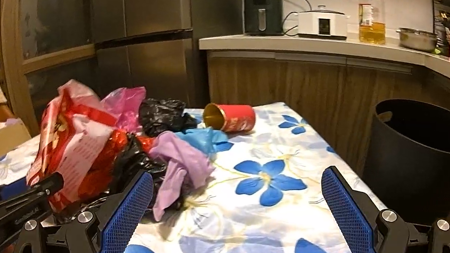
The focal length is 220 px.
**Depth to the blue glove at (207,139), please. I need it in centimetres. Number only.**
27.9

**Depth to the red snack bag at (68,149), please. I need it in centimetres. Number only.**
17.5

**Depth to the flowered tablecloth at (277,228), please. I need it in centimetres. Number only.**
20.3

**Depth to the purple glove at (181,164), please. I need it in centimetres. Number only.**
23.8

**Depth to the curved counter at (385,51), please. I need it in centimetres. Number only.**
68.4

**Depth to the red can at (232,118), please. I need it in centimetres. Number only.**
38.5

